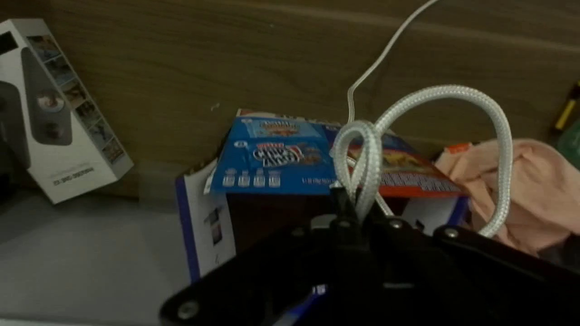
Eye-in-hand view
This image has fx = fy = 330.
(1) How much distance lies between point [291, 40] and point [187, 118], point to point (metres)?
Solution: I get 0.195 meters.
(2) If you measured straight from point [564, 146] to point [248, 185] with a ruler, what would you get (metres)?
Solution: I get 0.510 meters.
(3) Compute the depth of point [187, 118] in camera coordinates. Measure in metres.
Solution: The depth is 0.510 meters.
(4) Find which of point [500, 29] and point [248, 185] lies farther from the camera.
Solution: The farther one is point [500, 29].
(5) I'm trying to tell which is farther from the camera, point [291, 40] or point [118, 197].
Solution: Looks like point [118, 197].
(6) How distant is point [177, 139] from point [118, 197] (metres)?
Solution: I'd say 0.162 meters.
(7) Please report the distance between the lens and point [177, 139]. Measure in metres.
Solution: It's about 0.524 meters away.
